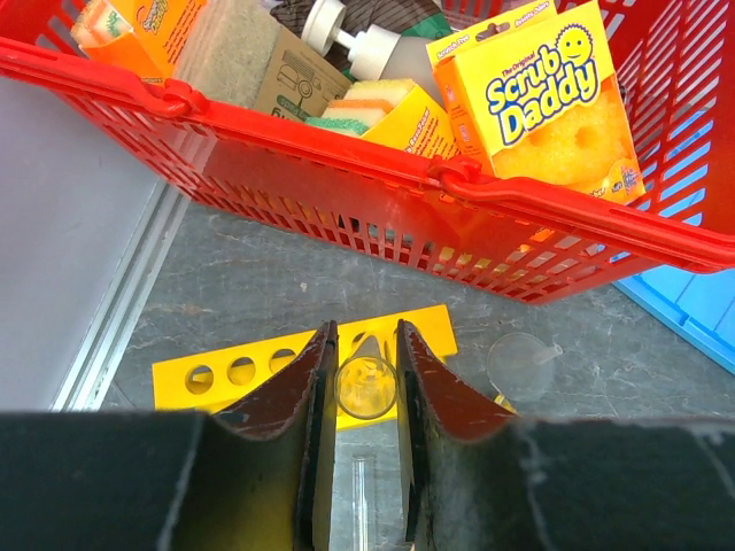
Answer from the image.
What's the z-distance of pixel (709, 394) from the camera? Round it.
=> around 0.41 meters
Relative to the camera, is pixel (685, 350) nearer than pixel (246, 137)?
=> no
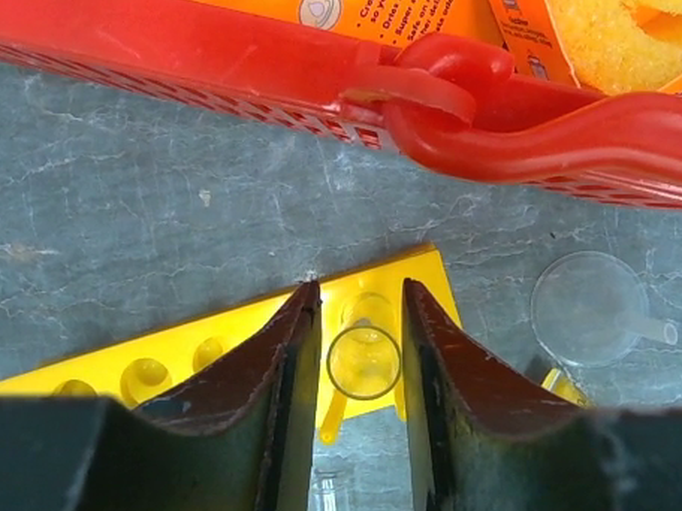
What's the z-distance of pixel (594, 139) from the camera? Round it.
=> around 0.08 meters
Relative to the camera, is pixel (205, 344) nearer than pixel (443, 163)?
=> no
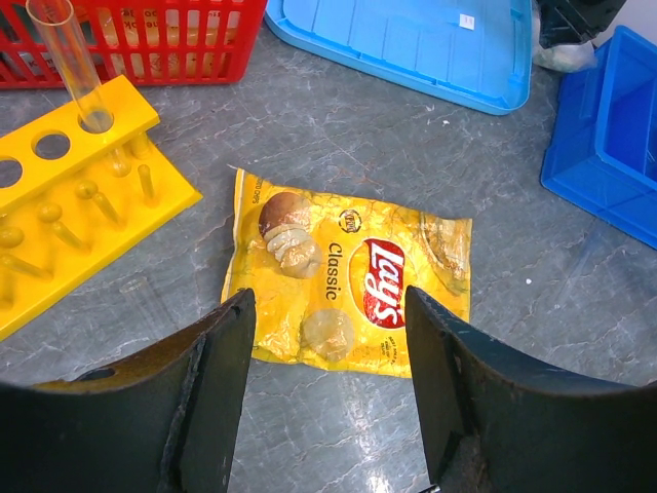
What's the z-distance of pixel (22, 351) from the camera? Round it.
=> around 0.30 meters
Relative to the camera, is pixel (459, 451) nearer than pixel (434, 302)?
=> yes
